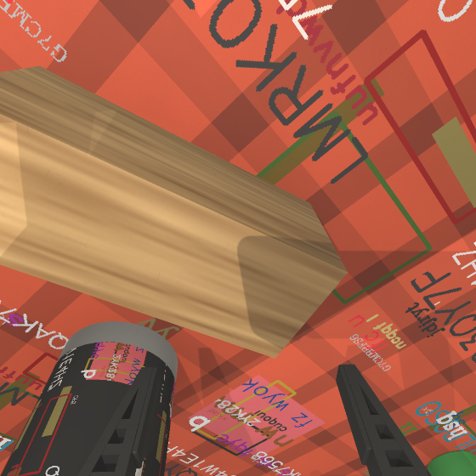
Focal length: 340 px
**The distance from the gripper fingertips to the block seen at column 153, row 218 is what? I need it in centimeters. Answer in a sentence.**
The Euclidean distance from the gripper fingertips to the block seen at column 153, row 218 is 7.2 cm.

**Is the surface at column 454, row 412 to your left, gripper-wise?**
nope

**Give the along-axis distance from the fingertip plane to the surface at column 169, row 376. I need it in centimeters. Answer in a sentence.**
Depth-wise, along the approach, the surface at column 169, row 376 lies in front of the fingers by 3.8 cm.

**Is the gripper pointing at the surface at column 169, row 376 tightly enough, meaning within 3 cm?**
nope

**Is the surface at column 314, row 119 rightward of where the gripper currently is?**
yep

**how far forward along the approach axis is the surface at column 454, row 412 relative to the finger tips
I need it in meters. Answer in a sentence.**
The forward offset of the surface at column 454, row 412 from the gripper's fingertips along the gripper's pointing direction is 0.067 m.

